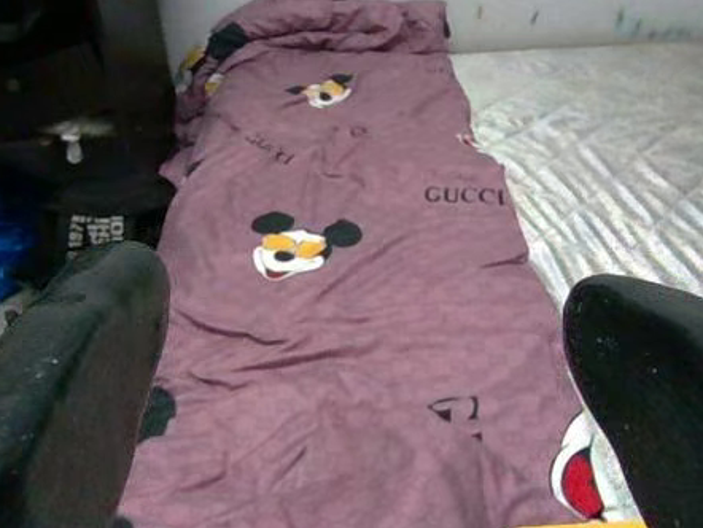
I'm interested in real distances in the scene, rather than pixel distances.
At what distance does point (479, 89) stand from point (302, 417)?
818 millimetres

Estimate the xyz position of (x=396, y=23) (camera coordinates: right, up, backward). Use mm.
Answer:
(85, 460, -1222)

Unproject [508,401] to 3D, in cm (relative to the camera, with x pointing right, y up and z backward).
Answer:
(12.7, -11.2, -53.3)

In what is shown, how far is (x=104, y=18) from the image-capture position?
3.135ft

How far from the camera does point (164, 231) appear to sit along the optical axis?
0.837m

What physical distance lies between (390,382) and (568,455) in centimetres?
15.4

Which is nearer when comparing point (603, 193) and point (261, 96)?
point (603, 193)

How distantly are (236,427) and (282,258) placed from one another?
0.247 meters

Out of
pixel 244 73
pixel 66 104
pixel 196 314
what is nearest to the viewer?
pixel 196 314

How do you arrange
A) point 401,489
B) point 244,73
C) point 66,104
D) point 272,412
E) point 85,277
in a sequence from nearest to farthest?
point 85,277 < point 401,489 < point 272,412 < point 66,104 < point 244,73

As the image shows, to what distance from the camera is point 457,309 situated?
64.1cm

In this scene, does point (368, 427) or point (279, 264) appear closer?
point (368, 427)

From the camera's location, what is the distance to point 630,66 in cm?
125.2

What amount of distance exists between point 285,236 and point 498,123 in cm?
45.9

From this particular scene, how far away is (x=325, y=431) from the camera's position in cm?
49.0

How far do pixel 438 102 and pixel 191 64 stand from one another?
53.8 cm

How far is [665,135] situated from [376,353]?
0.651 metres

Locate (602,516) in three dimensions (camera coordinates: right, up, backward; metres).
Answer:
(0.173, -0.175, -0.455)

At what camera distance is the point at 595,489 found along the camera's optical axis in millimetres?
467

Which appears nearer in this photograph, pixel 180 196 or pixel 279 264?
pixel 279 264

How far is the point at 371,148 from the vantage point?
924 mm

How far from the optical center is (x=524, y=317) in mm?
627

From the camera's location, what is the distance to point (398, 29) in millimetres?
1220
